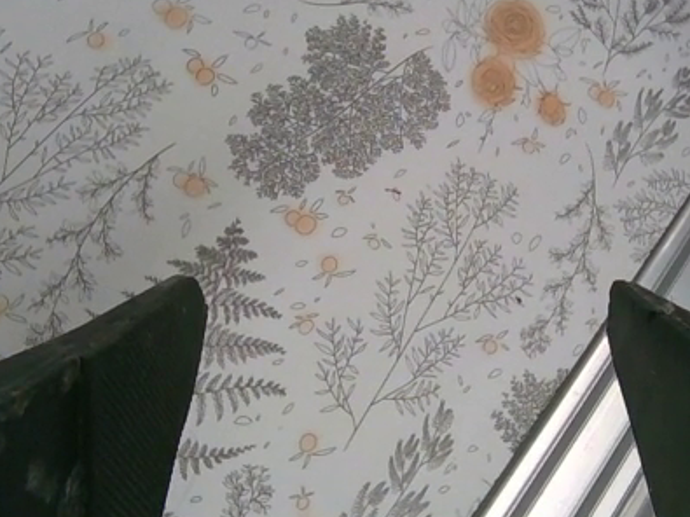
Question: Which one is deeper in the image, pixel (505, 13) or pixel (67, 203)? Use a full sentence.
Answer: Of pixel (67, 203) and pixel (505, 13), the more distant from the viewpoint is pixel (505, 13).

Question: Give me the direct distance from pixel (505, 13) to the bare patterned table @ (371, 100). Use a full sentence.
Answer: The estimated distance from the bare patterned table @ (371, 100) to pixel (505, 13) is 0.106 meters.

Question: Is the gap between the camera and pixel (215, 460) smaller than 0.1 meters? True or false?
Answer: false

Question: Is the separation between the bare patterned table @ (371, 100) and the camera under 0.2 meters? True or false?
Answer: false

